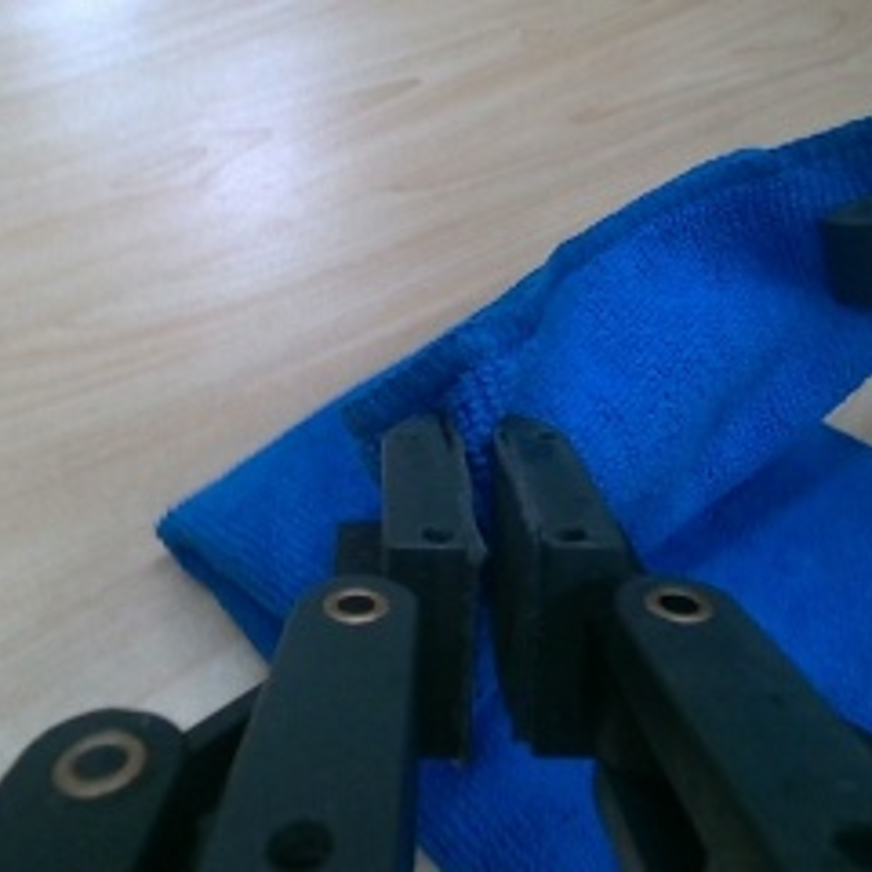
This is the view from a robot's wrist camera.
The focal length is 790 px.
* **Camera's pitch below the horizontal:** 51 degrees
